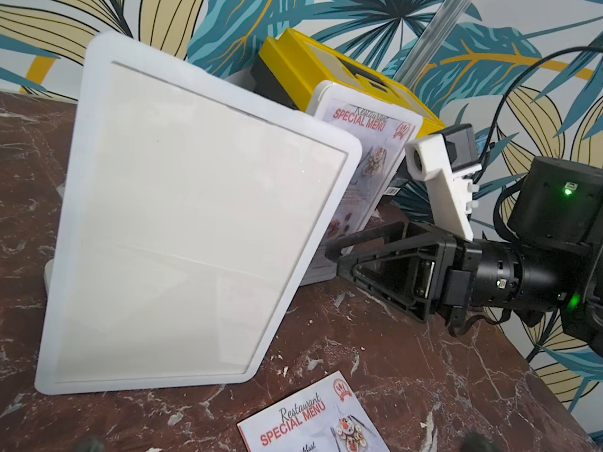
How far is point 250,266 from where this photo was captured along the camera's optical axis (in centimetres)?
24.3

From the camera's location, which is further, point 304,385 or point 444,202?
point 304,385

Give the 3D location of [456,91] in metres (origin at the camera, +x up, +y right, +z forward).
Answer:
(0.263, 0.325, 0.785)

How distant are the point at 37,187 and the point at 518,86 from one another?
0.790m

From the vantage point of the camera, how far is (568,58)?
2.147 feet

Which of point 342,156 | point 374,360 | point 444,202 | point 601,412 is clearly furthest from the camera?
point 601,412

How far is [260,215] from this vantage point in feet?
0.743

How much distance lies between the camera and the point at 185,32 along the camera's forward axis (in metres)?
0.514

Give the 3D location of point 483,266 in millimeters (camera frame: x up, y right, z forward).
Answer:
(-33, 152, 305)

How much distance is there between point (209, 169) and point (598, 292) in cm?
32.2

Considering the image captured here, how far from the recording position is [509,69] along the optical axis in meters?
0.717

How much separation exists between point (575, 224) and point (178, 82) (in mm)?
308

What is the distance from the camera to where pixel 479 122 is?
2.477 feet

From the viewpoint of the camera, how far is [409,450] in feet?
1.211

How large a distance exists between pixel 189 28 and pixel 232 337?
0.433m

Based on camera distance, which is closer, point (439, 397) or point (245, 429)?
point (245, 429)

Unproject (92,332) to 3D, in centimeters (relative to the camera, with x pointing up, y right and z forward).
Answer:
(-6.5, -13.5, 21.9)

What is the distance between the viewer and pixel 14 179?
0.330 meters

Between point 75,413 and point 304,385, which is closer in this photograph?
point 75,413

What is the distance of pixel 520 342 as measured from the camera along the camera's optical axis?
71.5cm

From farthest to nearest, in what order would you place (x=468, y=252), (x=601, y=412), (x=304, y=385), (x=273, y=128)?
(x=601, y=412) > (x=304, y=385) > (x=468, y=252) > (x=273, y=128)

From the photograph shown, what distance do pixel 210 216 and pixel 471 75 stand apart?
73.7cm

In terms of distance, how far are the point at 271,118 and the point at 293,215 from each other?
63mm
